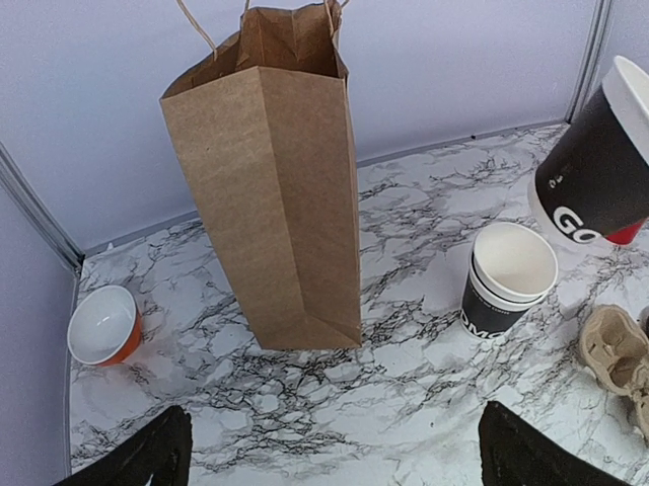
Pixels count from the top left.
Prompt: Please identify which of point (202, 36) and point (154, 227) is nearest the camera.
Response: point (202, 36)

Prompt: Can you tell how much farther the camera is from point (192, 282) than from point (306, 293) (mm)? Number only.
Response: 140

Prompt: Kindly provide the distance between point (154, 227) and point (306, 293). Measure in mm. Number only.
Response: 376

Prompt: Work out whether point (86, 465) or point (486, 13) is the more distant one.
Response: point (486, 13)

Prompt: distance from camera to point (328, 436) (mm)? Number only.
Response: 322

